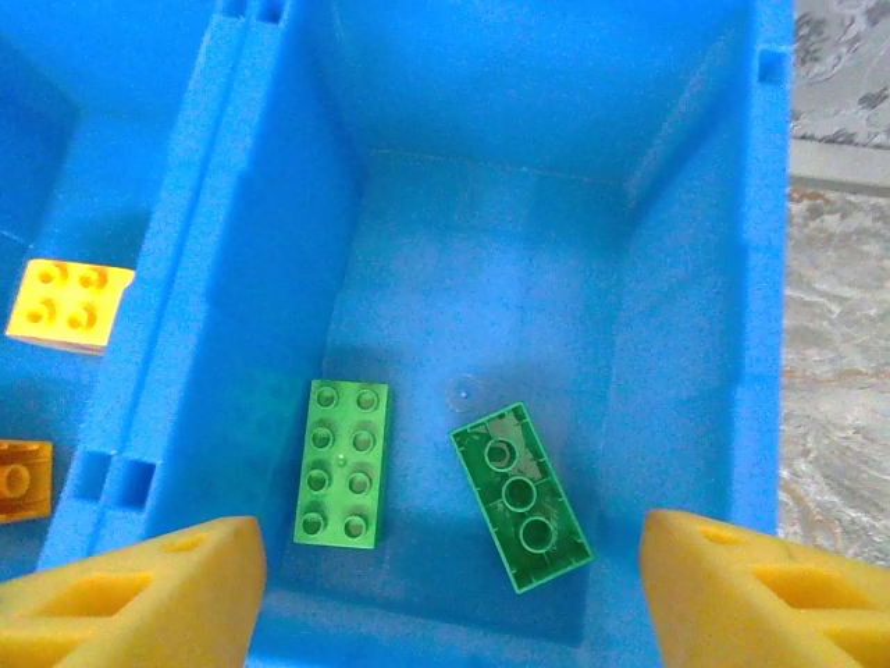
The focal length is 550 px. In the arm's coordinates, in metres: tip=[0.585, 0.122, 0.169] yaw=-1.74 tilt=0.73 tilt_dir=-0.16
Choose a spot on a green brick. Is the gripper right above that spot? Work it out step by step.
Green brick: pixel (533, 525)
Where the gripper would land: (458, 512)
Offset right in the image ≈ 0.028 m
Offset up in the image ≈ -0.004 m
Image right, in the arm's axes = (cos(yaw), sin(yaw)) = (cos(-1.74), sin(-1.74)) = (-0.168, -0.986)
Image up, in the arm's axes = (-sin(yaw), cos(yaw)) = (0.986, -0.168)
Move = offset right · image right + offset up · image up = 0.028 · (-0.168, -0.986) + (-0.004) · (0.986, -0.168) = (-0.009, -0.027) m
Target = tip + move = (0.585, 0.122) + (-0.009, -0.027) = (0.576, 0.095) m
Distance to move = √((-0.009)² + (-0.027)²) = 0.028 m
Lined up (within 0.02 m)? 0.028 ≥ 0.02, so no
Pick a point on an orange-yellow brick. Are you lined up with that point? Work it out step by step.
Orange-yellow brick: pixel (25, 459)
Where the gripper would land: (458, 512)
Offset right in the image ≈ -0.179 m
Offset up in the image ≈ 0.025 m
Image right, in the arm's axes = (cos(yaw), sin(yaw)) = (cos(-1.74), sin(-1.74)) = (-0.168, -0.986)
Image up, in the arm's axes = (-sin(yaw), cos(yaw)) = (0.986, -0.168)
Move = offset right · image right + offset up · image up = -0.179 · (-0.168, -0.986) + 0.025 · (0.986, -0.168) = (0.055, 0.172) m
Target = tip + move = (0.585, 0.122) + (0.055, 0.172) = (0.640, 0.294) m
Distance to move = √(0.055² + 0.172²) = 0.181 m
Lined up (within 0.02 m)? 0.181 ≥ 0.02, so no
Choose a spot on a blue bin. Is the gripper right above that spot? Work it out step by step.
Blue bin: pixel (477, 208)
Where the gripper would land: (458, 512)
Offset right in the image ≈ 0.013 m
Offset up in the image ≈ 0.137 m
Image right, in the arm's axes = (cos(yaw), sin(yaw)) = (cos(-1.74), sin(-1.74)) = (-0.168, -0.986)
Image up, in the arm's axes = (-sin(yaw), cos(yaw)) = (0.986, -0.168)
Move = offset right · image right + offset up · image up = 0.013 · (-0.168, -0.986) + 0.137 · (0.986, -0.168) = (0.133, -0.036) m
Target = tip + move = (0.585, 0.122) + (0.133, -0.036) = (0.718, 0.086) m
Distance to move = √(0.133² + (-0.036)²) = 0.138 m
Lined up (within 0.02 m)? 0.138 ≥ 0.02, so no
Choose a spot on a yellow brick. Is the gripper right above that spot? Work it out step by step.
Yellow brick: pixel (70, 299)
Where the gripper would land: (458, 512)
Offset right in the image ≈ -0.149 m
Offset up in the image ≈ 0.084 m
Image right, in the arm's axes = (cos(yaw), sin(yaw)) = (cos(-1.74), sin(-1.74)) = (-0.168, -0.986)
Image up, in the arm's axes = (-sin(yaw), cos(yaw)) = (0.986, -0.168)
Move = offset right · image right + offset up · image up = -0.149 · (-0.168, -0.986) + 0.084 · (0.986, -0.168) = (0.108, 0.133) m
Target = tip + move = (0.585, 0.122) + (0.108, 0.133) = (0.693, 0.255) m
Distance to move = √(0.108² + 0.133²) = 0.171 m
Lined up (within 0.02 m)? 0.171 ≥ 0.02, so no
